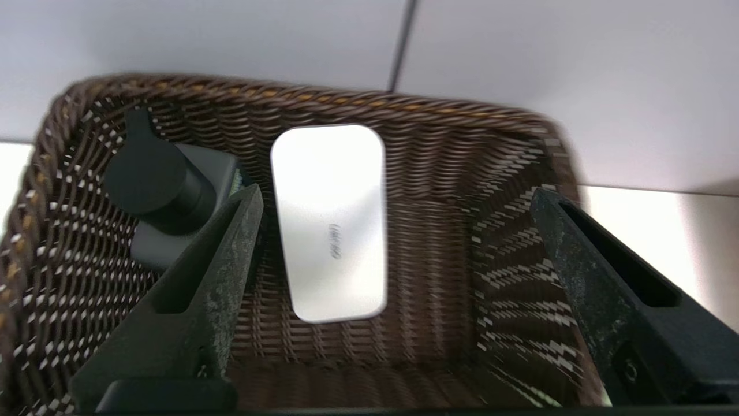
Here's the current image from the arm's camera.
The answer for where the white case at <327, 156> is vertically in the image relative to the basket at <470, 344> is up.
Carrying the white case at <327, 156> to the basket at <470, 344> means a horizontal move to the right in the frame.
